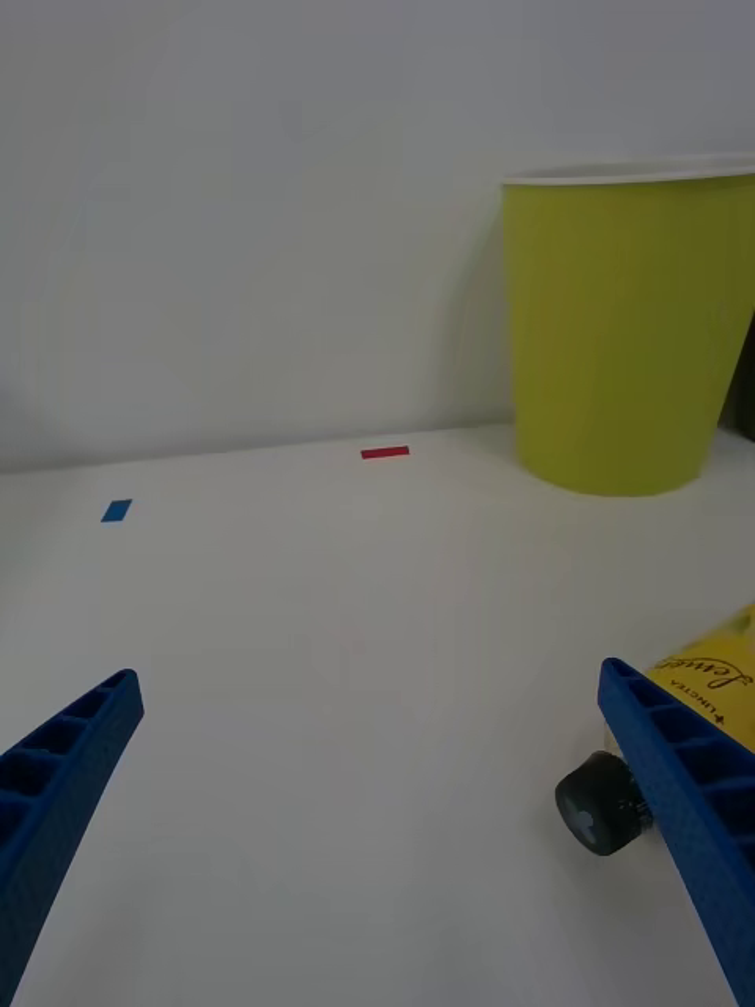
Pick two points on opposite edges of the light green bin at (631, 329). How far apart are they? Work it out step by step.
Real span ≈ 23.7 cm
Edge pixels: (627, 174), (638, 497)
Span in the image = sqrt((638 - 627)^2 + (497 - 174)^2) = 323 px
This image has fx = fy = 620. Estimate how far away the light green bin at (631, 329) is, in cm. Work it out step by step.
Distance = focal length * real span / span in the image = 620 * 23.7 / 323 = 45.5 cm
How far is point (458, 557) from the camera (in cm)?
44.1
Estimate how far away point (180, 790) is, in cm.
28.6
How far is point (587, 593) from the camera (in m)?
0.40
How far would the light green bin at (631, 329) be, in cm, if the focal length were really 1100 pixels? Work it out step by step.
Distance = focal length * real span / span in the image = 1100 * 23.7 / 323 = 80.7 cm
